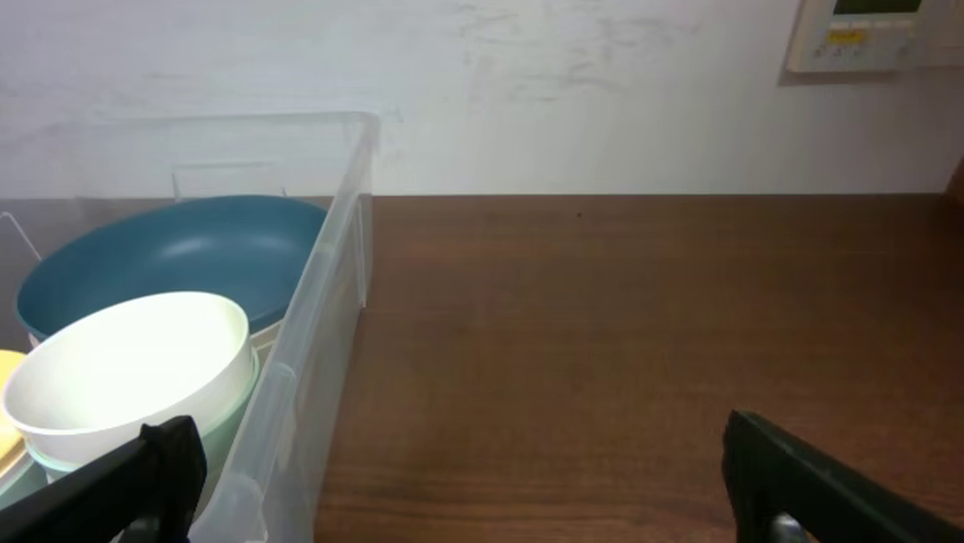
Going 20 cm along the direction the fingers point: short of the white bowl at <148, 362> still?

No

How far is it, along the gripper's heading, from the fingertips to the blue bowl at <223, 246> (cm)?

Around 32.1 cm

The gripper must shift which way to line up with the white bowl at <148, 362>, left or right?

Left

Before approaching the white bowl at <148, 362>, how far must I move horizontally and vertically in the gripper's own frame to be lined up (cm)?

Left: 12.2 cm, down: 5.4 cm

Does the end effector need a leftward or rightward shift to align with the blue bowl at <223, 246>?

Left

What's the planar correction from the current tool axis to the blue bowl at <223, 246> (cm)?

Left: 19.2 cm, down: 10.1 cm

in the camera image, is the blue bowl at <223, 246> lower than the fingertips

No

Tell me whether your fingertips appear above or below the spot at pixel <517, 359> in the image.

Below

